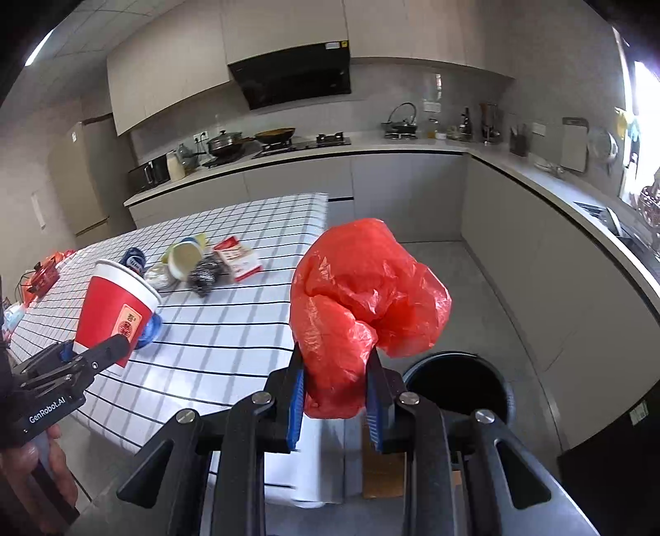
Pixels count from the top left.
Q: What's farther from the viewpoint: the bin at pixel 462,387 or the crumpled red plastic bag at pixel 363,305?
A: the bin
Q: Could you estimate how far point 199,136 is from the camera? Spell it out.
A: one hundred eighty-four centimetres
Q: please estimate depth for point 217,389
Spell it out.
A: twenty-four centimetres
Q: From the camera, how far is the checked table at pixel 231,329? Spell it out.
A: thirty-one centimetres
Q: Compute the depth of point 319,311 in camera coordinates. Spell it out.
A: eleven centimetres
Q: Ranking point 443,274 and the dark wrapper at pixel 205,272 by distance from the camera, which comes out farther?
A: point 443,274
